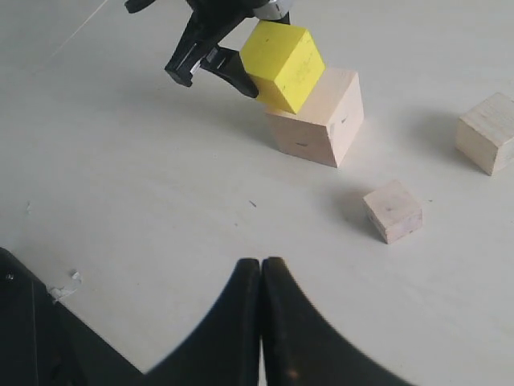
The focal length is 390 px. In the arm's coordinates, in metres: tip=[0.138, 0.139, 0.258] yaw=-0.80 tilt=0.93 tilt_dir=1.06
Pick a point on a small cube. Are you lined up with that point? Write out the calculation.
Small cube: at (395, 212)
Where the gripper would land if it went straight down: (364, 367)
Gap right in the image ≈ 0.049 m
Gap up in the image ≈ 0.129 m
Image right, in the arm's axes = (cos(yaw), sin(yaw)) = (cos(-0.80), sin(-0.80)) = (0.697, -0.717)
Image up, in the arm's axes = (-sin(yaw), cos(yaw)) = (0.717, 0.697)
Move = gap right · image right + gap up · image up = 0.049 · (0.697, -0.717) + 0.129 · (0.717, 0.697) = (0.127, 0.055) m
Target = tip + move = (0.138, 0.139) + (0.127, 0.055) = (0.265, 0.194) m
Distance to move = √(0.127² + 0.055²) = 0.138 m
Lined up (within 0.02 m)? 0.138 ≥ 0.02, so no
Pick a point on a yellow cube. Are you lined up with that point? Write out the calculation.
Yellow cube: at (283, 62)
Where the gripper would land if it went straight down: (364, 367)
Gap right in the image ≈ -0.027 m
Gap up in the image ≈ 0.248 m
Image right, in the arm's axes = (cos(yaw), sin(yaw)) = (cos(-0.80), sin(-0.80)) = (0.697, -0.717)
Image up, in the arm's axes = (-sin(yaw), cos(yaw)) = (0.717, 0.697)
Move = gap right · image right + gap up · image up = -0.027 · (0.697, -0.717) + 0.248 · (0.717, 0.697) = (0.159, 0.192) m
Target = tip + move = (0.138, 0.139) + (0.159, 0.192) = (0.297, 0.331) m
Distance to move = √(0.159² + 0.192²) = 0.249 m
Lined up (within 0.02 m)? 0.249 ≥ 0.02, so no
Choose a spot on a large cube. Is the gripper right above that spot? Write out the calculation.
Large cube: at (318, 134)
Where the gripper would land if it went straight down: (364, 367)
Gap right in the image ≈ -0.015 m
Gap up in the image ≈ 0.226 m
Image right, in the arm's axes = (cos(yaw), sin(yaw)) = (cos(-0.80), sin(-0.80)) = (0.697, -0.717)
Image up, in the arm's axes = (-sin(yaw), cos(yaw)) = (0.717, 0.697)
Move = gap right · image right + gap up · image up = -0.015 · (0.697, -0.717) + 0.226 · (0.717, 0.697) = (0.152, 0.168) m
Target = tip + move = (0.138, 0.139) + (0.152, 0.168) = (0.290, 0.307) m
Distance to move = √(0.152² + 0.168²) = 0.227 m
Lined up (within 0.02 m)? 0.227 ≥ 0.02, so no
